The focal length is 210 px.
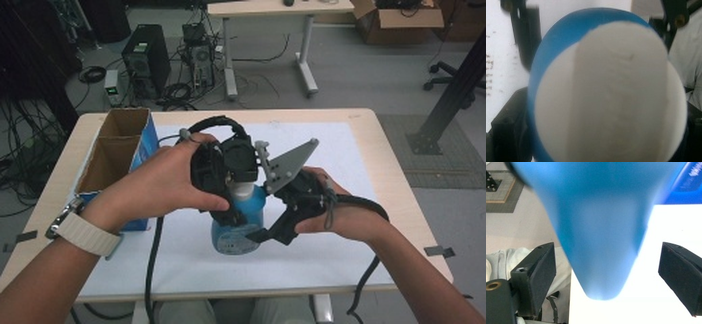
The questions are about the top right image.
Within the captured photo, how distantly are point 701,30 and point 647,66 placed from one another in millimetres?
463

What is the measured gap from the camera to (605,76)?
64 millimetres

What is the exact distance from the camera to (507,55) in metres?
0.347

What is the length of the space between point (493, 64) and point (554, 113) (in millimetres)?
326

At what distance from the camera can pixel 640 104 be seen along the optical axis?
6.6cm

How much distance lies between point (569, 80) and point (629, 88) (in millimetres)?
19

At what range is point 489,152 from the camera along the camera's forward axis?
62 millimetres

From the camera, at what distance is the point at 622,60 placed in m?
0.064

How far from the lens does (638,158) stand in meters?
0.068

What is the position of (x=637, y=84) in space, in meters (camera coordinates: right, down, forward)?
(0.013, 0.001, 0.065)

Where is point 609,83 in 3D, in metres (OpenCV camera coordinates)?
(0.004, 0.001, 0.064)

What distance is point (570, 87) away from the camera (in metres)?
0.065

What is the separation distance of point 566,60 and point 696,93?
506mm

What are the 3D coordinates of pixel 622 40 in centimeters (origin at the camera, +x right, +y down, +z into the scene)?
(0.9, -1.2, 6.6)

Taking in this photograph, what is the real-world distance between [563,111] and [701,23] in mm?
487

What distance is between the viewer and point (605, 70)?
0.064 m

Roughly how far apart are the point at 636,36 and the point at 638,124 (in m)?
0.028

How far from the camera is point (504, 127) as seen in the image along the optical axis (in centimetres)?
7.0
